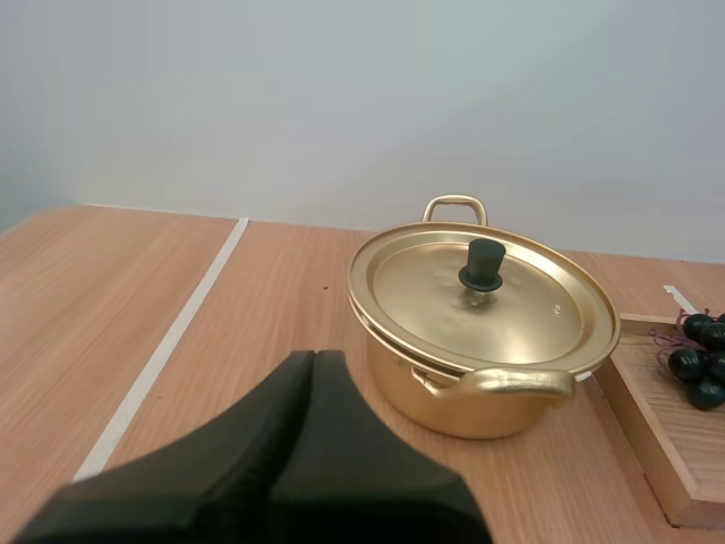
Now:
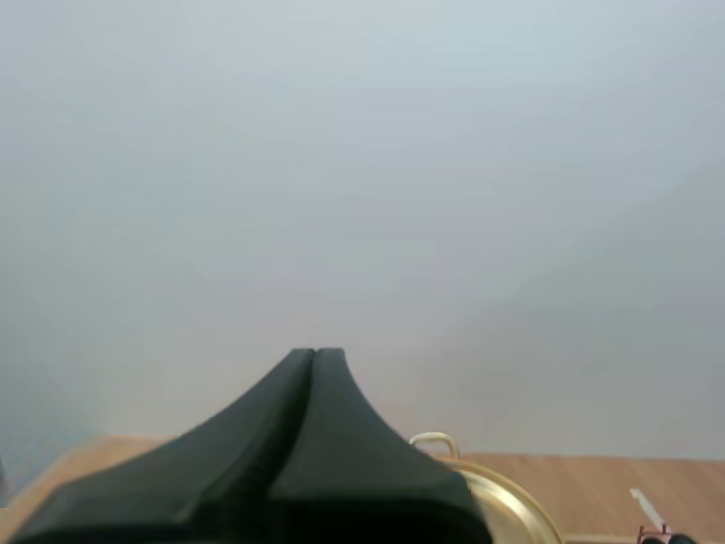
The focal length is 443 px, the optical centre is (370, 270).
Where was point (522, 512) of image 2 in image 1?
[564, 279]
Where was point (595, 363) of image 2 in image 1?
[656, 143]
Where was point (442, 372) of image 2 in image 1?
[470, 144]
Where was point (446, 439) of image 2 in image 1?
[473, 202]
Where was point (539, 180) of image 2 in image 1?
out of view
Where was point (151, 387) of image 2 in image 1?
[120, 147]
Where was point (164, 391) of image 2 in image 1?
[137, 154]
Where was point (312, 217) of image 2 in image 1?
out of view
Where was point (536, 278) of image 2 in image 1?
[612, 16]
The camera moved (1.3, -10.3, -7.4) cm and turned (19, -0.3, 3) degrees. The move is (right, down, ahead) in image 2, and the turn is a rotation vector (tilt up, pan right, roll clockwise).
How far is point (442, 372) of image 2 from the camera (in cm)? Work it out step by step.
Match in image 1: (470, 144)
Lens distortion: small
Without the rotation = (470, 144) rotated by (-19, 0.3, -3) degrees = (466, 289)
Shift in y = 289 − 372 = -83 px
Pixels from centre = 289 − 270 = 19 px
Depth = (focal length × move down − pixels from centre × move ahead) / shift = (443 × (-10.3) − 19 × (-7.4)) / (-83) = (-4562.9 − (-140.6)) / (-83) = -4422.3 / (-83) = 53.3 cm
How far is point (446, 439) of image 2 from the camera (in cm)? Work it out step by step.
Match in image 1: (473, 202)
Lens distortion: small
Without the rotation = (473, 202) rotated by (-19, 0.3, -3) degrees = (476, 345)
Shift in y = 345 − 439 = -94 px
Pixels from centre = 345 − 270 = 75 px
Depth = (focal length × move down − pixels from centre × move ahead) / shift = (443 × (-10.3) − 75 × (-7.4)) / (-94) = (-4562.9 − (-555)) / (-94) = -4007.9 / (-94) = 42.6 cm
